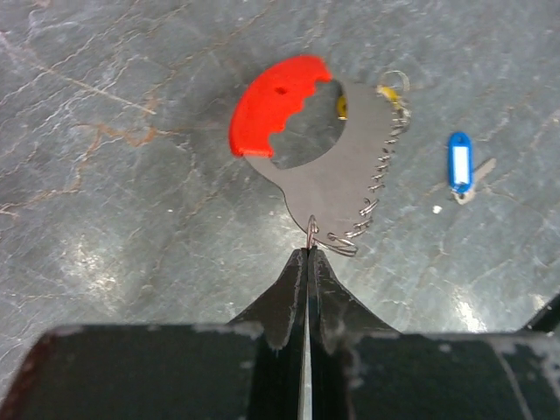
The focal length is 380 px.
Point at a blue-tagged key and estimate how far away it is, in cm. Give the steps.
Position in the image: (460, 143)
Edge pixels: (459, 132), (462, 193)
Span in the image = √((462 − 459)² + (193 − 132)²) = 61 px
Physical span ≈ 4.9 cm
Distance from the camera = focal length × physical span / span in the image = 380 × 4.9 / 61 = 30.5 cm
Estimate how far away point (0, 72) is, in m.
0.190
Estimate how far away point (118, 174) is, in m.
0.213
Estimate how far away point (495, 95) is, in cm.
31.7
